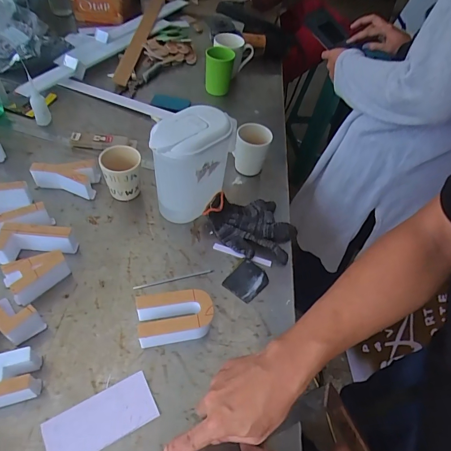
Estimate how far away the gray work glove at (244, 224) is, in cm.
65.2
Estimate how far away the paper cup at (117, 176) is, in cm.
66.4
